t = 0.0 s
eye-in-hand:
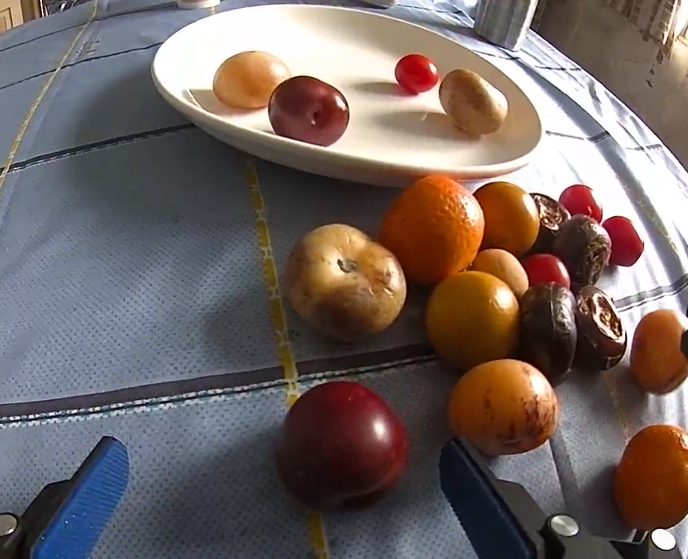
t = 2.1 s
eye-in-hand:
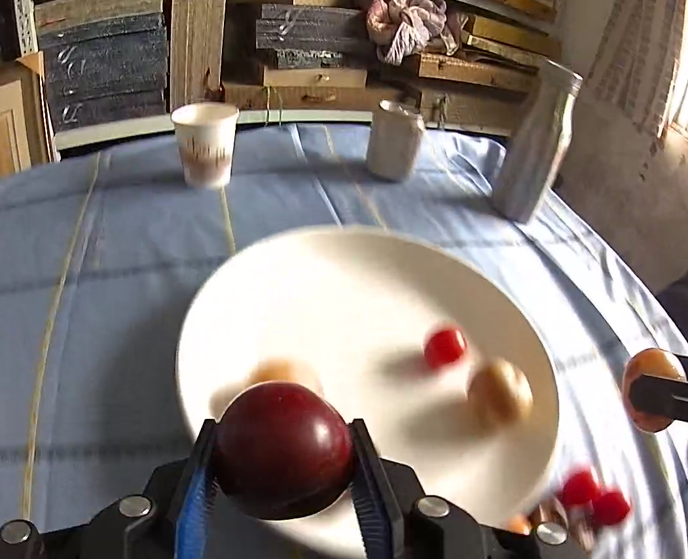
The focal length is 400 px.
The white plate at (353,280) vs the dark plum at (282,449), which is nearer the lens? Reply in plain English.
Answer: The dark plum, it seems.
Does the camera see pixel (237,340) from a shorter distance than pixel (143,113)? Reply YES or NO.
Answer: YES
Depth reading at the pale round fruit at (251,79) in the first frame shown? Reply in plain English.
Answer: Estimated at 8 in.
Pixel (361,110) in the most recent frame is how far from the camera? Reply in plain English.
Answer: 53 in or so.
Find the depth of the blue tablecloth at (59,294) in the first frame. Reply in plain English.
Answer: Approximately 6 in.
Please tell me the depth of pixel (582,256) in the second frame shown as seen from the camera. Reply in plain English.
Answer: 18 in.
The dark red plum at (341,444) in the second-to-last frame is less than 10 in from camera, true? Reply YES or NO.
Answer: YES
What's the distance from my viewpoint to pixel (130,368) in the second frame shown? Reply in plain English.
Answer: Roughly 9 in.
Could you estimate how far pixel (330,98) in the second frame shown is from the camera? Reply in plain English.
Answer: It's about 50 in away.
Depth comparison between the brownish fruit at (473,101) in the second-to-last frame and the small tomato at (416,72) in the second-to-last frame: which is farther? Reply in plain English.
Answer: The small tomato is further.
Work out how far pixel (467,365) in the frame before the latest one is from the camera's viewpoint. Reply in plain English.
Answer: 6 in from the camera.
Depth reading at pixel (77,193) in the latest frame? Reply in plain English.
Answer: That's 15 in.
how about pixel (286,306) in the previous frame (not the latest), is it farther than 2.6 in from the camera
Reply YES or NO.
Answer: YES
